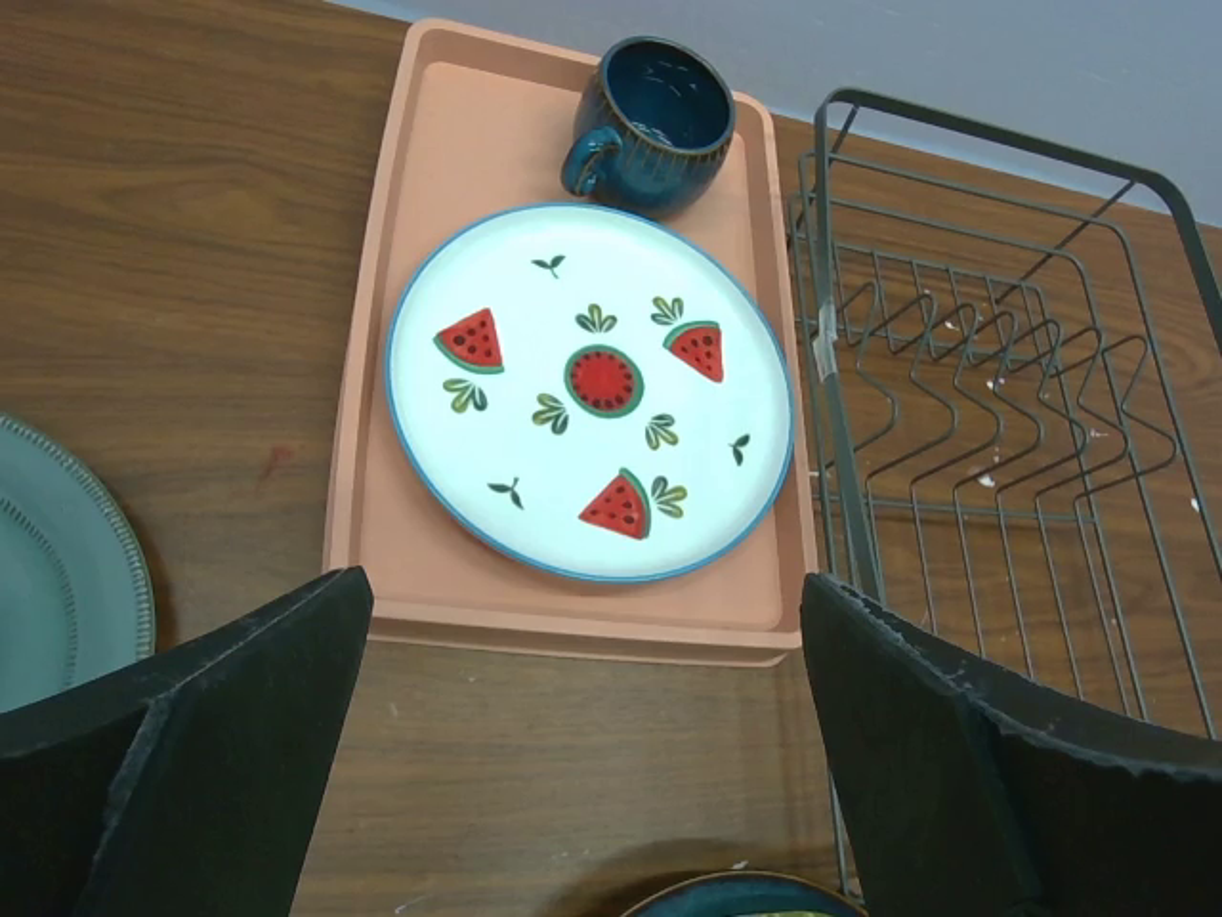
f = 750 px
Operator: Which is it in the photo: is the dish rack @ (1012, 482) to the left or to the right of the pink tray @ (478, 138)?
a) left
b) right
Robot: b
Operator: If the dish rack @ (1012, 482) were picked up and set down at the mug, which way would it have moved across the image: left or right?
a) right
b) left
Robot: b
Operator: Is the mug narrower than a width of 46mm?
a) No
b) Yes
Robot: a
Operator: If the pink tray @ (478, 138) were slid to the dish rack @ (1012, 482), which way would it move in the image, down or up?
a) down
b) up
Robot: a
